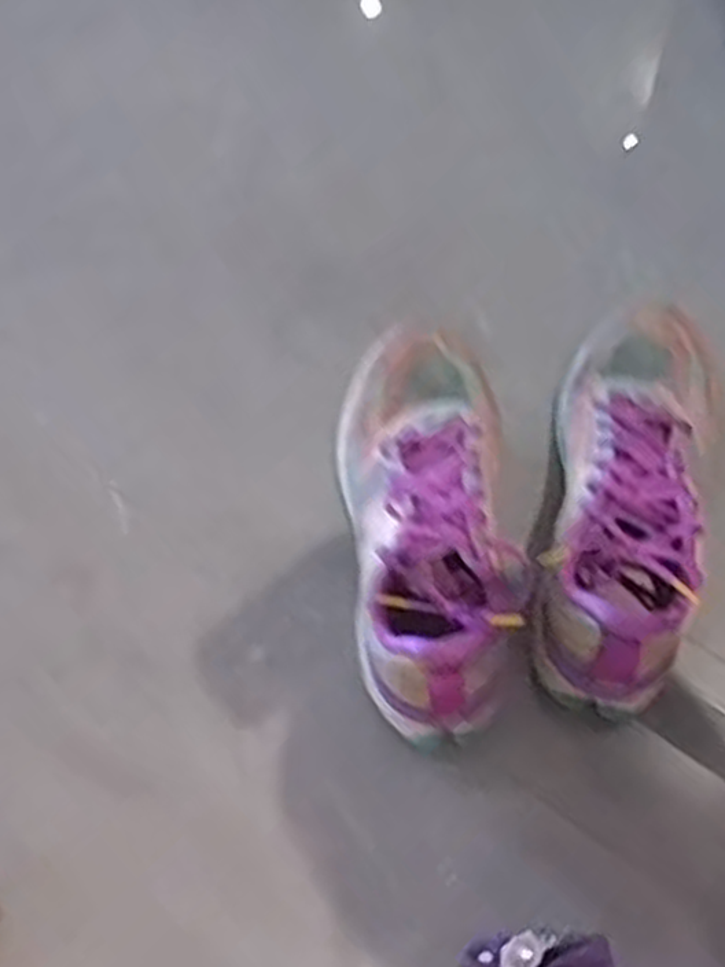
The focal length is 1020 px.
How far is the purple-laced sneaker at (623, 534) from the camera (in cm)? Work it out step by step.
Opposite edges: (636, 308), (610, 716)
True size across the view: about 25.5 cm
Size in the image = sqrt((636 - 610)^2 + (716 - 308)^2) = 409 px
Distance from the camera = focal length * true size / size in the image = 1020 * 25.5 / 409 = 63.6 cm
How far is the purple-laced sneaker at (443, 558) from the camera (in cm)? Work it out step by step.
Opposite edges: (411, 329), (457, 737)
True size across the view: about 25.4 cm
Size in the image = sqrt((457 - 411)^2 + (737 - 329)^2) = 411 px
Distance from the camera = focal length * true size / size in the image = 1020 * 25.4 / 411 = 63.0 cm
